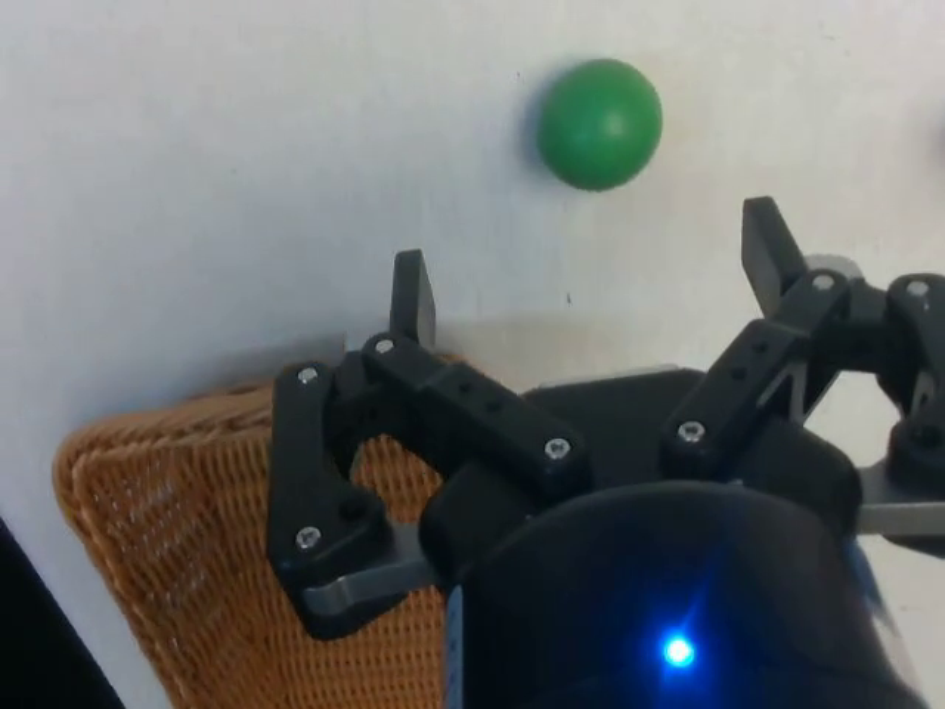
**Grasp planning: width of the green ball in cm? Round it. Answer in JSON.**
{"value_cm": 4}

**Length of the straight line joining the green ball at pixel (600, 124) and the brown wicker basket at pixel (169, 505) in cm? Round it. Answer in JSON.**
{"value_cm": 25}

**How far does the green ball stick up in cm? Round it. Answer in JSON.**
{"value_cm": 4}

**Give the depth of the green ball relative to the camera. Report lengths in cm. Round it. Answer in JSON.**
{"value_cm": 30}

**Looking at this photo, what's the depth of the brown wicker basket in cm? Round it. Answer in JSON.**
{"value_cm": 40}

